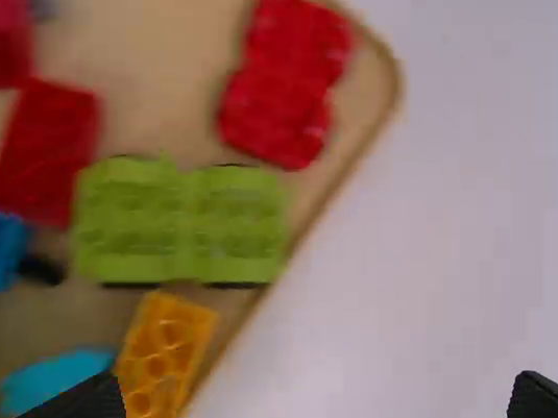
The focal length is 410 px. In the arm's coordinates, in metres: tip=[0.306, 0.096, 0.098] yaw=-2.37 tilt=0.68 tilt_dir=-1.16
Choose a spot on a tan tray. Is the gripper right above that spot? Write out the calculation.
Tan tray: at (163, 53)
Spot straight below the gripper: (252, 350)
Gap right in the image ~ -0.055 m
Gap up in the image ~ 0.160 m
Image right, in the arm's axes = (cos(yaw), sin(yaw)) = (cos(-2.37), sin(-2.37)) = (-0.717, -0.697)
Image up, in the arm's axes = (-sin(yaw), cos(yaw)) = (0.697, -0.717)
Move = gap right * image right + gap up * image up = -0.055 * (-0.717, -0.697) + 0.160 * (0.697, -0.717) = (0.151, -0.076) m
New position = tip + move = (0.306, 0.096) + (0.151, -0.076) = (0.457, 0.020) m
Length of the move = sqrt(0.151**2 + (-0.076)**2) = 0.169 m
Lined up (within 0.02 m)? 0.169 >= 0.02, so no
